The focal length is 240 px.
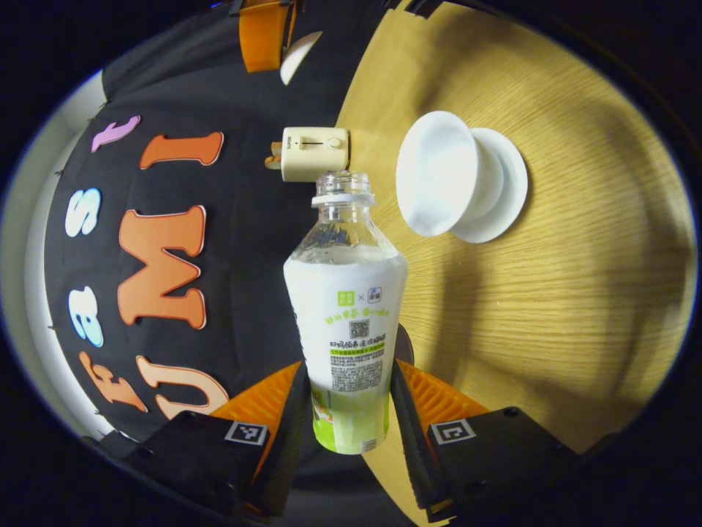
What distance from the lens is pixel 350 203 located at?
9.8 cm

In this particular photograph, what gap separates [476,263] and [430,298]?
0.069 m

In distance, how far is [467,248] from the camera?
0.483 feet

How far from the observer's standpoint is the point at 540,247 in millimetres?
89

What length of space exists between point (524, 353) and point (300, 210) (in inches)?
24.35

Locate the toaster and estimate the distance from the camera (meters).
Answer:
(314, 151), 0.444 meters

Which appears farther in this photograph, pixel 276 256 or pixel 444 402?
pixel 276 256

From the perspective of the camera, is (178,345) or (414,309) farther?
(178,345)

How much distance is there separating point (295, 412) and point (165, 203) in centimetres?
69.0

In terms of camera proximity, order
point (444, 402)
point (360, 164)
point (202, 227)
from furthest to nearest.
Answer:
point (202, 227) → point (360, 164) → point (444, 402)

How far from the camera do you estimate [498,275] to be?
0.391ft

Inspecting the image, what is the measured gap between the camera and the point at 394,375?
12.1 cm

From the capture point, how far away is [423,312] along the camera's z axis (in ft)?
0.681

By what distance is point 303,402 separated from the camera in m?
0.100

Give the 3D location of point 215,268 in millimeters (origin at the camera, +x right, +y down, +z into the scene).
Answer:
(-345, 15, 524)

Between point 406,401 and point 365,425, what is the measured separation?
0.143 feet

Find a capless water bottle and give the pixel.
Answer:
[346,293]

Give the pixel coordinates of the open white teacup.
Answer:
[439, 173]

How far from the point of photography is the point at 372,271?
3.43 inches

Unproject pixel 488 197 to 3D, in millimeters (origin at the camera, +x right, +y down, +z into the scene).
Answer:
(71, -38, 101)
